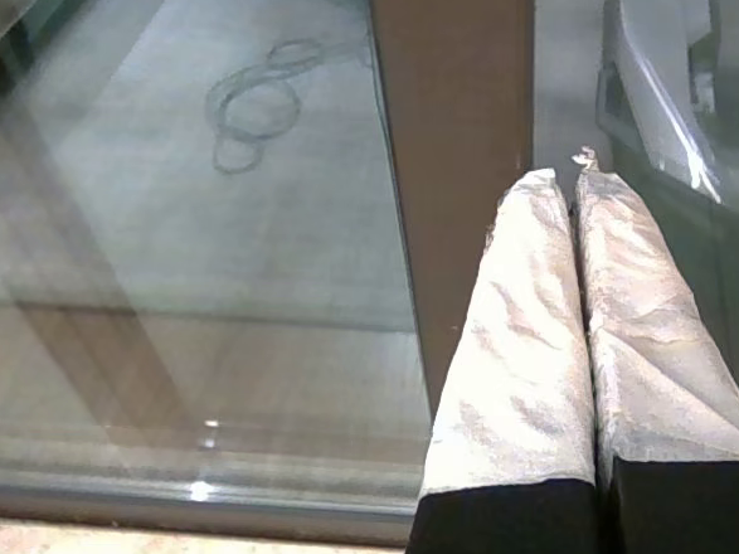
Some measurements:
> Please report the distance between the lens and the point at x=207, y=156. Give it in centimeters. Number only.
64.9
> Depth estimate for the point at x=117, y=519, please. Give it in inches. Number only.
44.2
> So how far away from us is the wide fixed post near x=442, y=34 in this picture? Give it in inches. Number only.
18.1
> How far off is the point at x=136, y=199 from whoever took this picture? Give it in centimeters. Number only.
70.6
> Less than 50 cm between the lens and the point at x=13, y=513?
No.
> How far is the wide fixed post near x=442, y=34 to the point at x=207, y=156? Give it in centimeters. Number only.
25.3
